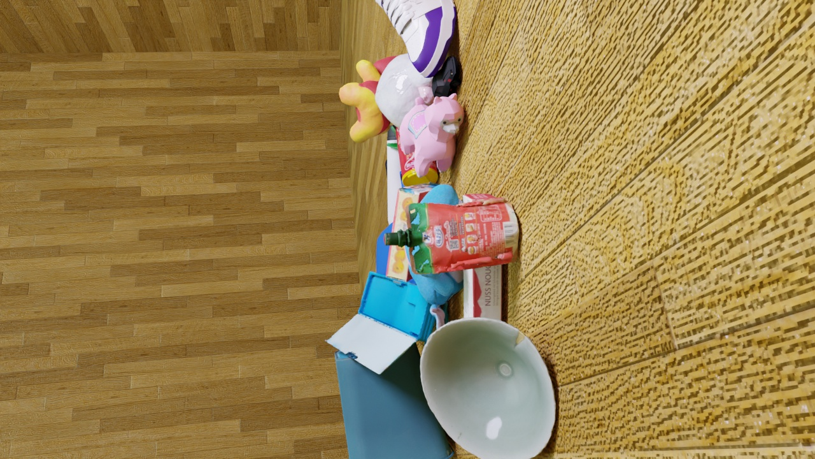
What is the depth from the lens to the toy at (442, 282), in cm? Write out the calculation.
Edge pixels: (432, 187), (439, 326)
True size parallel to the image plane ≈ 19.7 cm
Size in pixels = √((439 − 432)² + (326 − 187)²) = 139 px
Focal length ≈ 580 px
Depth = focal length × true size / size in pixels = 580 × 19.7 / 139 = 82.2 cm
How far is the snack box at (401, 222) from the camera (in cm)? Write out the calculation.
Edge pixels: (416, 185), (392, 277)
True size parallel to the image plane ≈ 15.6 cm
Size in pixels = √((416 − 392)² + (277 − 185)²) = 95 px
Depth = focal length × true size / size in pixels = 580 × 15.6 / 95 = 95.2 cm
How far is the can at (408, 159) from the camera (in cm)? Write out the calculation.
Edge pixels: (396, 129), (437, 183)
True size parallel to the image plane ≈ 12.8 cm
Size in pixels = √((437 − 396)² + (183 − 129)²) = 68 px
Depth = focal length × true size / size in pixels = 580 × 12.8 / 68 = 109.2 cm
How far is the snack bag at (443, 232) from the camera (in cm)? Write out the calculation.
Edge pixels: (384, 241), (518, 232)
True size parallel to the image plane ≈ 15.6 cm
Size in pixels = √((518 − 384)² + (241 − 232)²) = 134 px
Depth = focal length × true size / size in pixels = 580 × 15.6 / 134 = 67.5 cm
